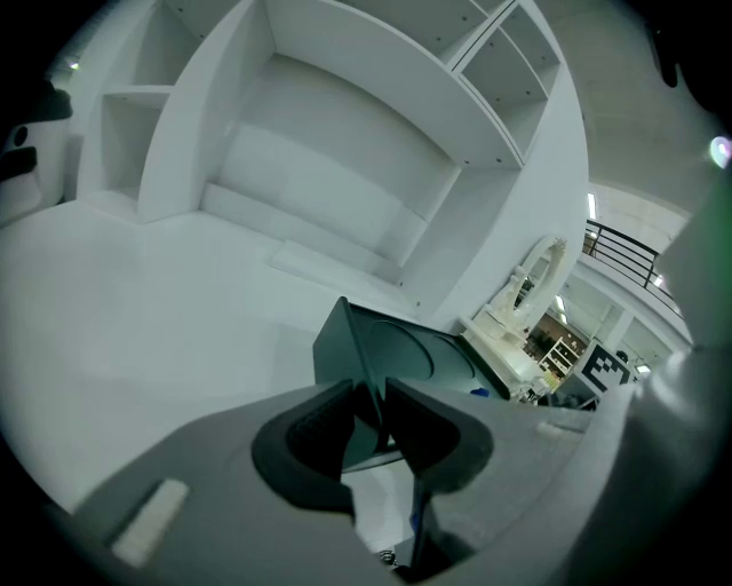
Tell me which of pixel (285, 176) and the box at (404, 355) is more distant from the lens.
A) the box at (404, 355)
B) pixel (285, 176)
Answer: B) pixel (285, 176)
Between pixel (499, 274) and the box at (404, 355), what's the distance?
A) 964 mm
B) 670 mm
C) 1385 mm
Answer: A) 964 mm
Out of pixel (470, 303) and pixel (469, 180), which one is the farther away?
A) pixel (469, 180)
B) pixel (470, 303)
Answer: B) pixel (470, 303)
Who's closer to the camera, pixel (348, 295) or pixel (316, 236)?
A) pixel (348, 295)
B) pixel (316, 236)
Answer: A) pixel (348, 295)
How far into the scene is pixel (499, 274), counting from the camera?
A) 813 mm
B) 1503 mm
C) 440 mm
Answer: A) 813 mm
